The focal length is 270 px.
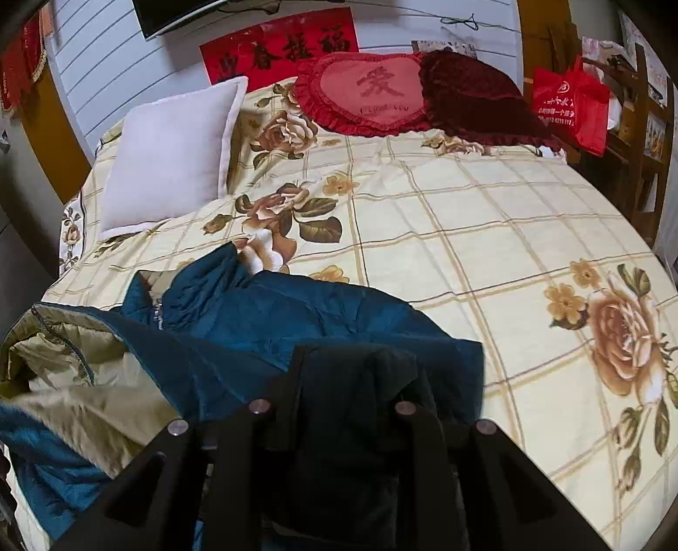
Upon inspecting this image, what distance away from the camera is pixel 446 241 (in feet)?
0.967

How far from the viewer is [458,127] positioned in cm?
59.2

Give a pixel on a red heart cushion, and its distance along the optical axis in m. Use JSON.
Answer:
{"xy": [368, 93], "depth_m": 0.624}

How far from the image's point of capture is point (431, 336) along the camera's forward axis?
0.191m

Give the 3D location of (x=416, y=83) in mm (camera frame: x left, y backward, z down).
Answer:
(-229, -610, -561)

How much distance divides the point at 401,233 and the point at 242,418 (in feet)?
0.925

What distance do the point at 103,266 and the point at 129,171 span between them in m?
0.238

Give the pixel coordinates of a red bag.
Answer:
(569, 106)

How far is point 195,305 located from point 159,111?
1.967 feet

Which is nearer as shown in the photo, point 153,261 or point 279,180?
point 153,261

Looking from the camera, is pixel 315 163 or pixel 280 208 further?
pixel 315 163

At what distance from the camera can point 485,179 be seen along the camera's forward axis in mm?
378

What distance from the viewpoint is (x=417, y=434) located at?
6.6cm

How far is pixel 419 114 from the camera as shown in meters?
0.628

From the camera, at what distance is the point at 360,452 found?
7.2cm

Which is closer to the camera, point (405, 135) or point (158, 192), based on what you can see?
point (158, 192)

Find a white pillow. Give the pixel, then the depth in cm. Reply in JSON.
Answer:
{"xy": [167, 155], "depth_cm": 46.9}

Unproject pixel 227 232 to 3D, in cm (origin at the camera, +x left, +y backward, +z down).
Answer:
(17.3, -39.0, -6.8)

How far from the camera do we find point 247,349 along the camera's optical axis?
0.205 meters

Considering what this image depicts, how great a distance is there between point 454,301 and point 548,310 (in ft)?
0.349
